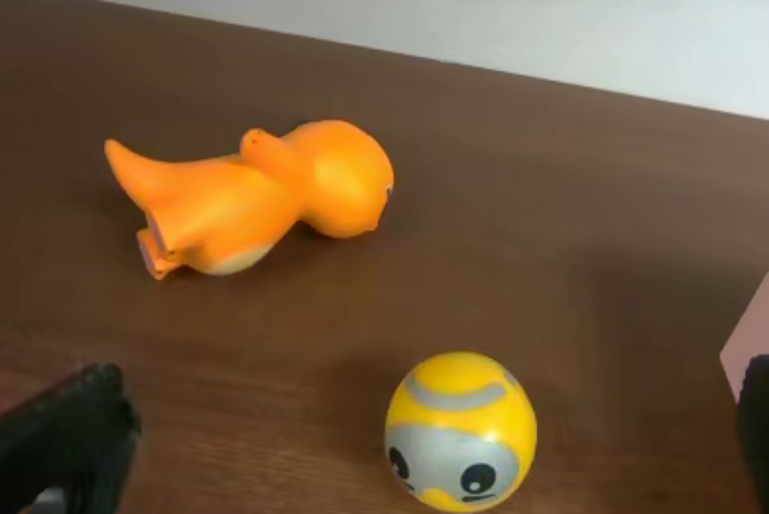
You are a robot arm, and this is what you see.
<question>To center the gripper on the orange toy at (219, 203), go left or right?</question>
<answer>left</answer>
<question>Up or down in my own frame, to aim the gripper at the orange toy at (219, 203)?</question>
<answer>down</answer>
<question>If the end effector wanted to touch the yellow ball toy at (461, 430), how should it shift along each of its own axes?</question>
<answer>right: 0.7 cm, then down: 11.0 cm, then forward: 9.1 cm</answer>
